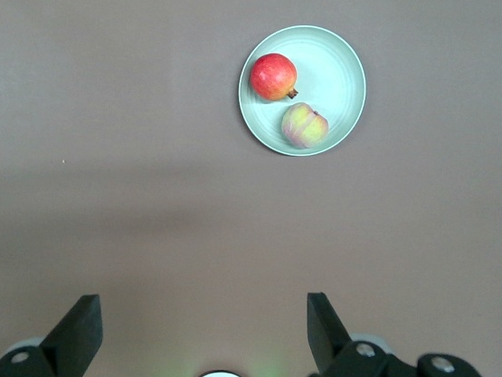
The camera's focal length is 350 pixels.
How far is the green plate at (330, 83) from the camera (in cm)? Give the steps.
Real size ~ 22.4 cm
Edges: (302, 25), (302, 155)
Size in pixels = 155 - 25 = 130 px
Distance from the camera = focal length * real size / size in pixels = 350 * 22.4 / 130 = 60.3 cm
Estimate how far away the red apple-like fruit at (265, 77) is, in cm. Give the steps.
Real size ~ 7.5 cm
Edges: (249, 78), (295, 76)
Size in pixels = sqrt((295 - 249)**2 + (78 - 76)**2) = 46 px
Distance from the camera = focal length * real size / size in pixels = 350 * 7.5 / 46 = 57.1 cm
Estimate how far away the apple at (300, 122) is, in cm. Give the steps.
Real size ~ 7.6 cm
Edges: (287, 109), (319, 141)
Size in pixels = sqrt((319 - 287)**2 + (141 - 109)**2) = 45 px
Distance from the camera = focal length * real size / size in pixels = 350 * 7.6 / 45 = 59.1 cm
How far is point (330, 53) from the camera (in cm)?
61.3
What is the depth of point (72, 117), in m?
0.639
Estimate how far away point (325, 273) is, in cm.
69.1
